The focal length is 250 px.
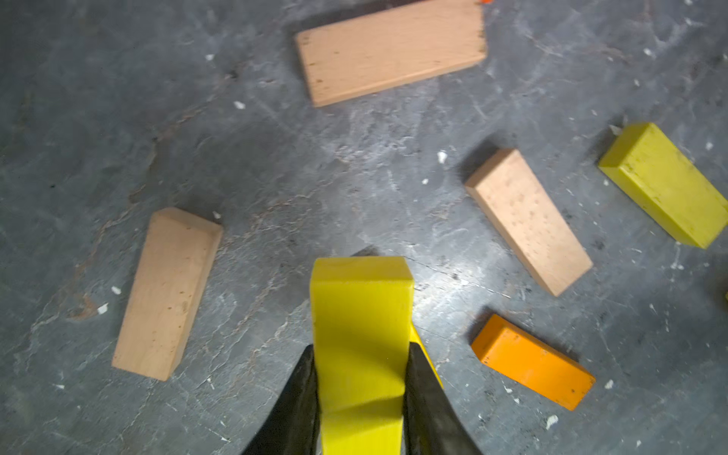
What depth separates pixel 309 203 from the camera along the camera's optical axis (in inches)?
5.70

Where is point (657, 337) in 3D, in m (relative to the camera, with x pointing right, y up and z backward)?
(0.222, -0.085, -0.191)

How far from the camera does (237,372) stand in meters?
0.163

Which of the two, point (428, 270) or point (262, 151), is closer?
point (262, 151)

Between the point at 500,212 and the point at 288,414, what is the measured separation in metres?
0.132

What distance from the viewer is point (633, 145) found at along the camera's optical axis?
0.143 m

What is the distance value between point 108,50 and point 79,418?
0.673ft

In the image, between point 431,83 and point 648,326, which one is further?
point 648,326

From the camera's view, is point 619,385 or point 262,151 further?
point 619,385

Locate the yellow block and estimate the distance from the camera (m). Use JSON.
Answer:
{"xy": [360, 311], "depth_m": 0.069}

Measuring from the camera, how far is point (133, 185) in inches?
5.27

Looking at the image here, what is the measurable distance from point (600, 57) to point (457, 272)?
14.1cm

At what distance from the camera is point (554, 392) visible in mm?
174

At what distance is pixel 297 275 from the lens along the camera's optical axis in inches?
6.02

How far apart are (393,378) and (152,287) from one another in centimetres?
13.1

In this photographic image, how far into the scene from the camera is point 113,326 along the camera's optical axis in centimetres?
14.9

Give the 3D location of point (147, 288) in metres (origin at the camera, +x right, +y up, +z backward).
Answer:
(-0.111, -0.034, -0.131)

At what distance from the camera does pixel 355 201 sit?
0.147m
